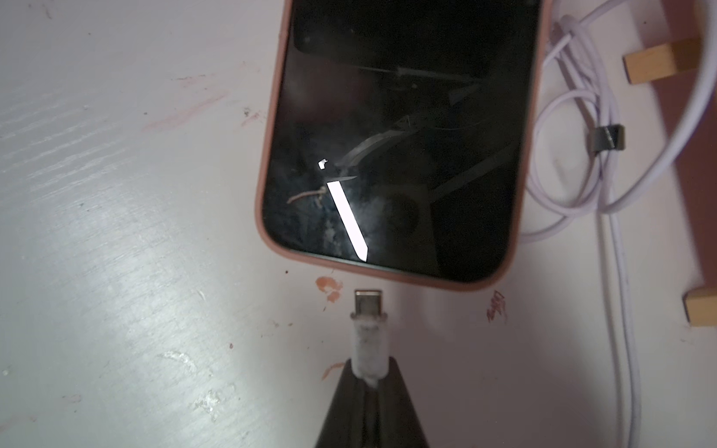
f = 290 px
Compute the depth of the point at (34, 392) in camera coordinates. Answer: 112 millimeters
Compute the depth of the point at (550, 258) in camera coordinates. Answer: 169 millimeters
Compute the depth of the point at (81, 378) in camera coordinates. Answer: 116 millimeters
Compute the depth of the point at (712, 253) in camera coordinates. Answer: 201 millimeters
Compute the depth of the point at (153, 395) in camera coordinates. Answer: 121 millimeters
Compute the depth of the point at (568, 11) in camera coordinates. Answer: 178 millimeters
